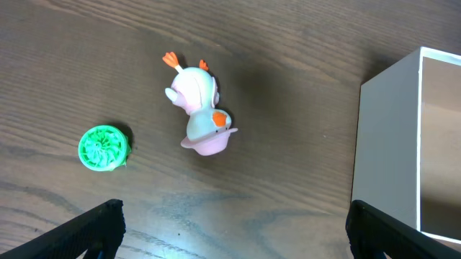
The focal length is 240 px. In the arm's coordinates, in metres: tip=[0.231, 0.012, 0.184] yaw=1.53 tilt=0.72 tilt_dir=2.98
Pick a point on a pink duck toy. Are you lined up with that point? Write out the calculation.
Pink duck toy: at (192, 93)
Where the gripper would land if lowered vertically: (213, 197)
Error right in the image ≈ -0.028 m
Error up in the image ≈ 0.113 m
Image right, in the arm's axes = (cos(yaw), sin(yaw)) = (cos(1.53), sin(1.53)) = (0.041, 0.999)
Image up, in the arm's axes = (-sin(yaw), cos(yaw)) = (-0.999, 0.041)
Move = error right × image right + error up × image up = -0.028 × (0.041, 0.999) + 0.113 × (-0.999, 0.041) = (-0.114, -0.023) m
New position = tip + move = (0.231, 0.012) + (-0.114, -0.023) = (0.117, -0.011) m
Length of the move = √((-0.114)² + (-0.023)²) = 0.116 m
Lined up (within 0.02 m)? 0.116 ≥ 0.02, so no
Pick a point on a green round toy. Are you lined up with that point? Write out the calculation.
Green round toy: at (104, 150)
Where the gripper would land if lowered vertically: (213, 197)
Error right in the image ≈ -0.122 m
Error up in the image ≈ 0.050 m
Image right, in the arm's axes = (cos(yaw), sin(yaw)) = (cos(1.53), sin(1.53)) = (0.041, 0.999)
Image up, in the arm's axes = (-sin(yaw), cos(yaw)) = (-0.999, 0.041)
Move = error right × image right + error up × image up = -0.122 × (0.041, 0.999) + 0.050 × (-0.999, 0.041) = (-0.055, -0.120) m
New position = tip + move = (0.231, 0.012) + (-0.055, -0.120) = (0.176, -0.108) m
Length of the move = √((-0.055)² + (-0.120)²) = 0.132 m
Lined up (within 0.02 m)? 0.132 ≥ 0.02, so no
